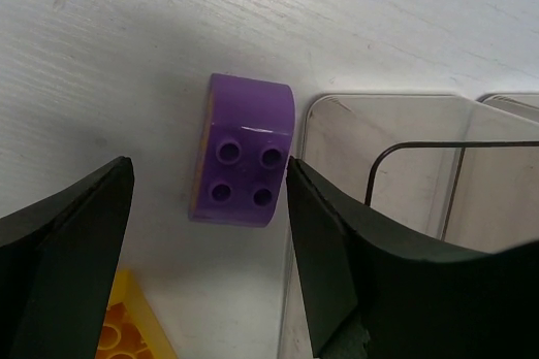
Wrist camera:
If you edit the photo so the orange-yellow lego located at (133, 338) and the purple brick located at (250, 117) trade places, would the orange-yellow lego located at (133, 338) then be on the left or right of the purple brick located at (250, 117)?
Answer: Right.
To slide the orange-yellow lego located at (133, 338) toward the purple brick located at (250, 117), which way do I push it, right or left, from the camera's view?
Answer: Right.
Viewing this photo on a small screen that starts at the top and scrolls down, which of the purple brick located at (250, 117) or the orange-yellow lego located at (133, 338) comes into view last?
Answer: The orange-yellow lego.
